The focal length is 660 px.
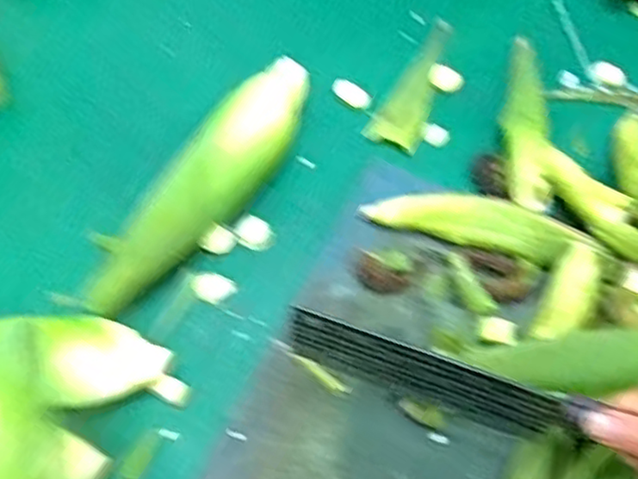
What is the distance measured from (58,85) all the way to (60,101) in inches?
0.87

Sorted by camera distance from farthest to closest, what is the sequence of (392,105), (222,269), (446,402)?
(392,105)
(222,269)
(446,402)

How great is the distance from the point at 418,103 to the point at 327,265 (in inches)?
7.83

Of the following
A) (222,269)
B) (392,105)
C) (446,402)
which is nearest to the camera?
(446,402)

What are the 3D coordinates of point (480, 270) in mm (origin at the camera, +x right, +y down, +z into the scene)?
(139, 26, 563)

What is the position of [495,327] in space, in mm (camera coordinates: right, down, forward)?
(143, 71, 529)

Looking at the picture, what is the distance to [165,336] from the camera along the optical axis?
56.1 cm

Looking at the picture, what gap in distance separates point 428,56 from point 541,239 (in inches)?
9.66

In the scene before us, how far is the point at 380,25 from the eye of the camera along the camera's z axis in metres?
0.71

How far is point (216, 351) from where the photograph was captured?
561 millimetres

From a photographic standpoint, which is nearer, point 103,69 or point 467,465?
point 467,465

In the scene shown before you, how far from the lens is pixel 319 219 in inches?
24.38

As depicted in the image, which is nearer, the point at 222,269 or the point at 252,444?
the point at 252,444

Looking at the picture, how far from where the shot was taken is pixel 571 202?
58.8 centimetres

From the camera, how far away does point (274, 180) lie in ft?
2.09

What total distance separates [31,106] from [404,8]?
413mm

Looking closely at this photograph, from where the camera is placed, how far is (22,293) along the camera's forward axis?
592 millimetres

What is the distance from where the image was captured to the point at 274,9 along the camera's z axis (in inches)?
29.04

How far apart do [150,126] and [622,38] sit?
1.661 ft

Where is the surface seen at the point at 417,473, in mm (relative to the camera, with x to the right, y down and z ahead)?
(76, 180, 507)

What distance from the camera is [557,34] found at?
697 millimetres

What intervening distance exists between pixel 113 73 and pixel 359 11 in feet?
0.91

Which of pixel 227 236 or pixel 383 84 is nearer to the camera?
pixel 227 236
